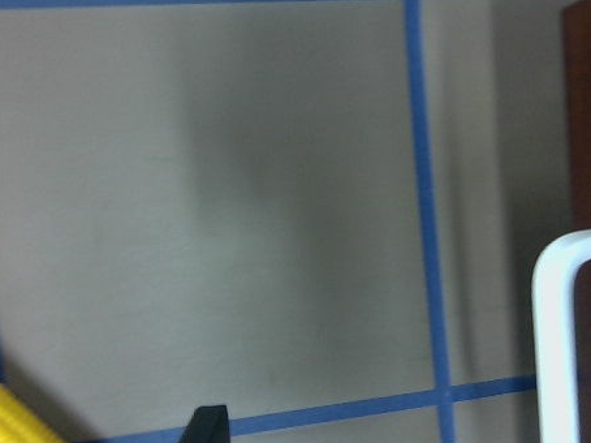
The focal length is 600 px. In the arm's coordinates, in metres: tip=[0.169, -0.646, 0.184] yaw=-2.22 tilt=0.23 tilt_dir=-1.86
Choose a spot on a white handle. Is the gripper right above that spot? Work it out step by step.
White handle: at (573, 249)
Spot straight below the gripper: (316, 290)
Gap right in the picture ≈ 0.069 m
Gap up in the picture ≈ 0.038 m
Picture right, in the arm's axes = (cos(yaw), sin(yaw)) = (cos(-2.22), sin(-2.22)) = (-0.605, -0.797)
Picture up, in the arm's axes = (-sin(yaw), cos(yaw)) = (0.797, -0.605)
Move = gap right × picture right + gap up × picture up = 0.069 × (-0.605, -0.797) + 0.038 × (0.797, -0.605) = (-0.011, -0.078) m
Target = tip + move = (0.169, -0.646) + (-0.011, -0.078) = (0.158, -0.724) m
Distance to move = √((-0.011)² + (-0.078)²) = 0.079 m
Lined up (within 0.02 m)? 0.079 ≥ 0.02, so no
